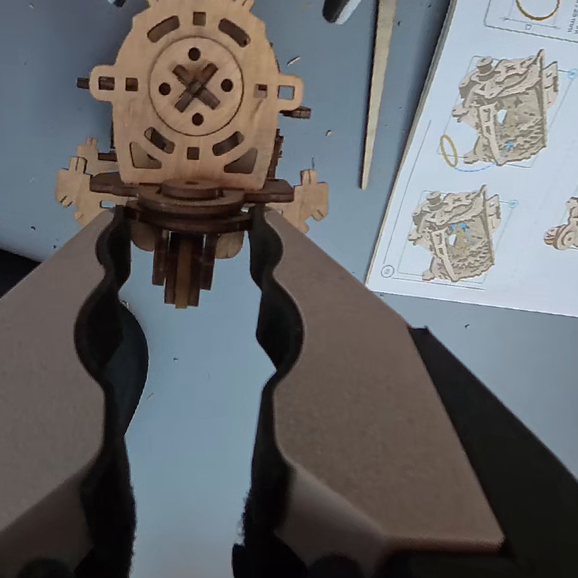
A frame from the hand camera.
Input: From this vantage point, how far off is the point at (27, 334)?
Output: It's 3.4 inches away.
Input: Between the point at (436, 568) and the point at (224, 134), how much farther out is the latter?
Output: by 3.1 inches
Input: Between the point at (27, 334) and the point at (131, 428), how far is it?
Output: Best guess: 8.6 inches.
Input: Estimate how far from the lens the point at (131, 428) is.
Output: I'd say 11.5 inches.
